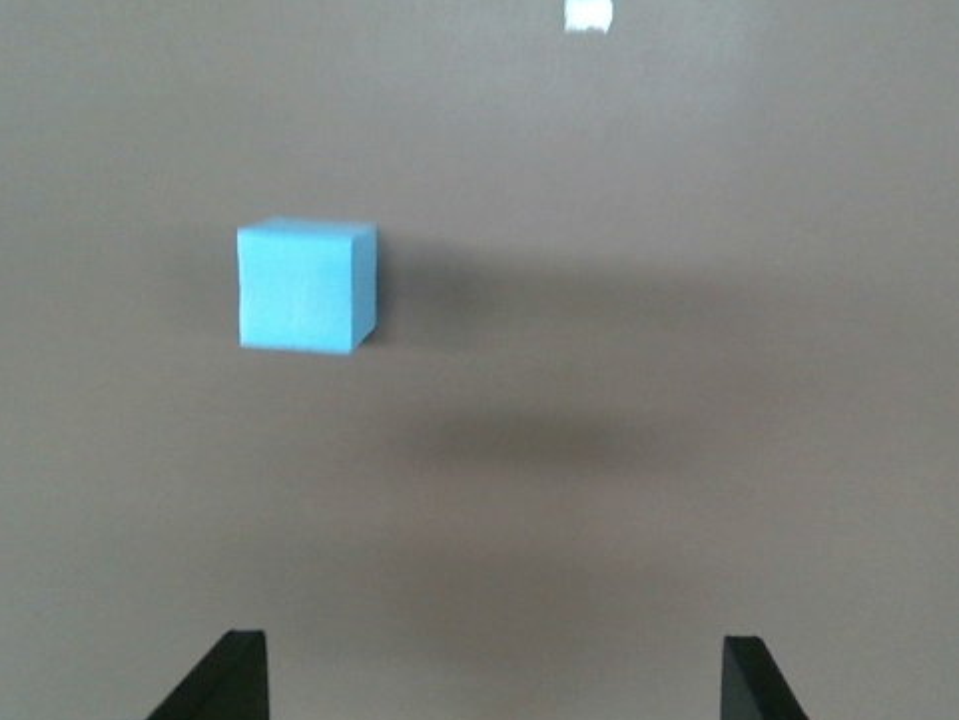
[request] What's the lateral misalignment of the small matte sky-blue foam cube relative to the jaws? Report lengths in cm. Answer in a sentence.
[reply] That's 11.5 centimetres left.
[request] Report the distance the small matte sky-blue foam cube lies ahead of the fingertips along the gripper's heading. Report lengths in cm. Tell me briefly.
[reply] Roughly 24.9 centimetres.
